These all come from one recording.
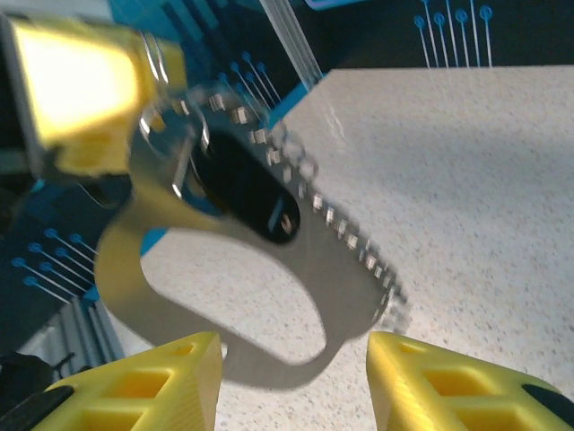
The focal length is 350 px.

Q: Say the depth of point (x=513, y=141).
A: It's about 0.438 m away.
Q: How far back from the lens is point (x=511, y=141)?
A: About 0.439 m from the camera.
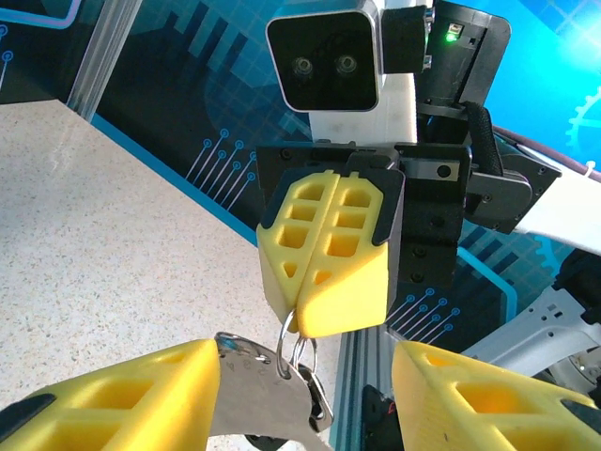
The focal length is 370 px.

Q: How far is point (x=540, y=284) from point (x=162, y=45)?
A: roughly 0.873 m
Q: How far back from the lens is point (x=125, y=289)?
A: Somewhere near 0.473 m.
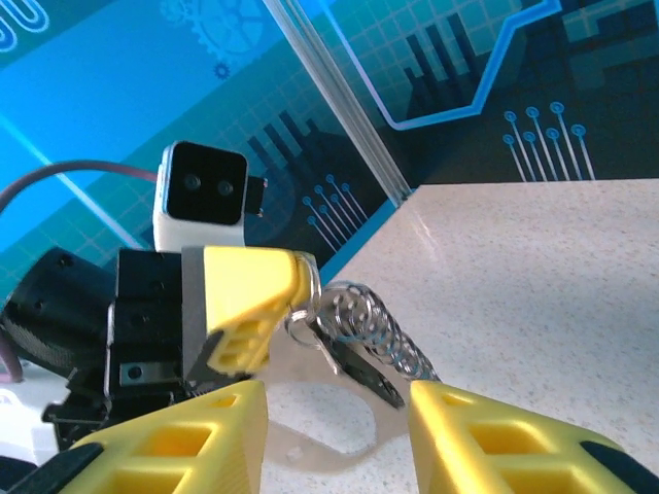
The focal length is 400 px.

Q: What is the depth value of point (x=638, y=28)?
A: Around 0.433 m.
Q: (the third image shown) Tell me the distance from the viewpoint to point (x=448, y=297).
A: Maybe 0.579 m.
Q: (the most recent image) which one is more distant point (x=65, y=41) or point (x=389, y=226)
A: Point (x=389, y=226), I'd say.
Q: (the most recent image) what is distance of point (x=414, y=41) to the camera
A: It's 0.649 m away.
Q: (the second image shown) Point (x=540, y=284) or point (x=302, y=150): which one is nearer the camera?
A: Looks like point (x=302, y=150).
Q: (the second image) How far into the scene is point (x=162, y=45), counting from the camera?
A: It's about 0.682 m away.
